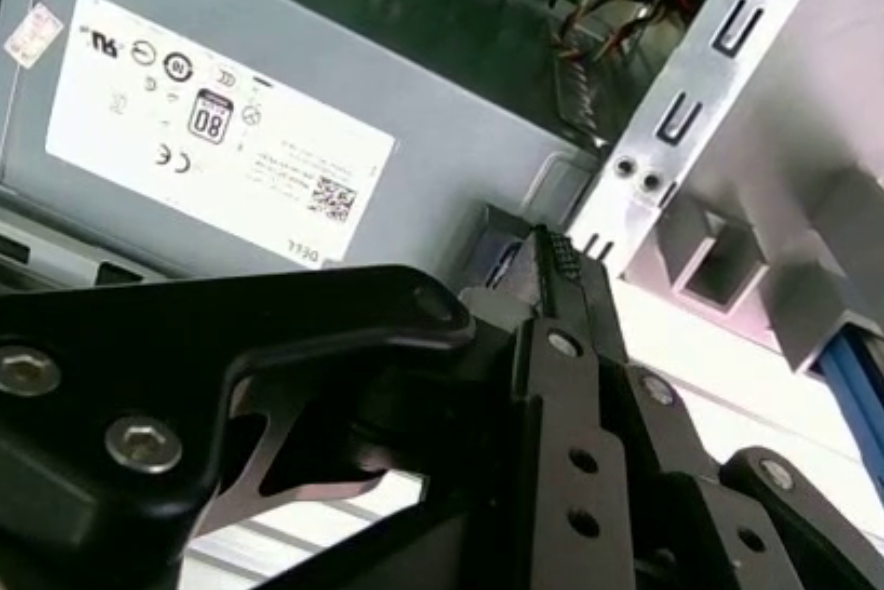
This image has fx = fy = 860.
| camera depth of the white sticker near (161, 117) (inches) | 8.0 |
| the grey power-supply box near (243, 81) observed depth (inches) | 7.8 |
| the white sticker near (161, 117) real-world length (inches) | 3.0 |
